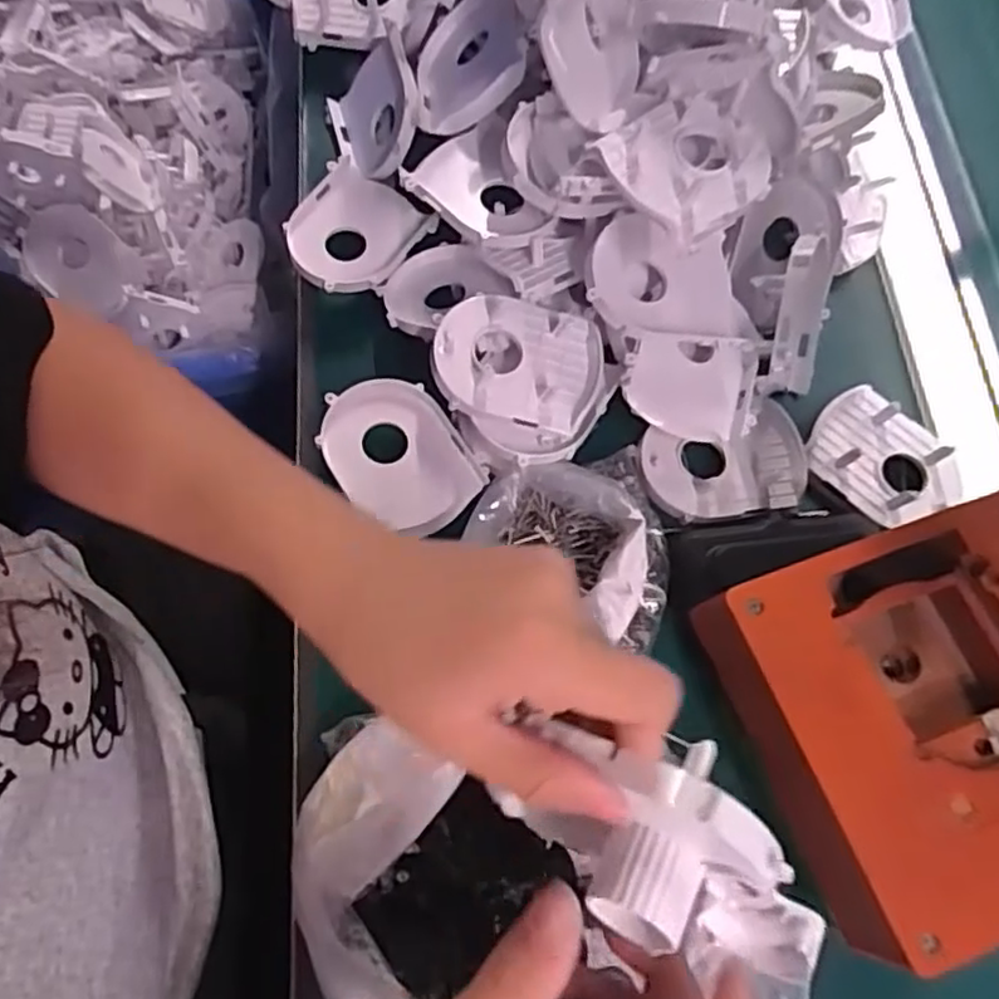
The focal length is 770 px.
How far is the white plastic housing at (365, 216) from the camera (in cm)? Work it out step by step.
Edge pixels: (390, 185), (308, 281)
Real size ≈ 7.3 cm
Size in pixels = √((390 − 308)² + (281 − 185)²) = 126 px
Depth = focal length × real size ÷ size in pixels = 770 × 7.3 ÷ 126 = 44.6 cm
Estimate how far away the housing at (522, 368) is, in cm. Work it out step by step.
Edge pixels: (436, 381), (612, 381)
Real size ≈ 9.1 cm
Size in pixels = 612 − 436 = 176 px
Depth = focal length × real size ÷ size in pixels = 770 × 9.1 ÷ 176 = 39.8 cm
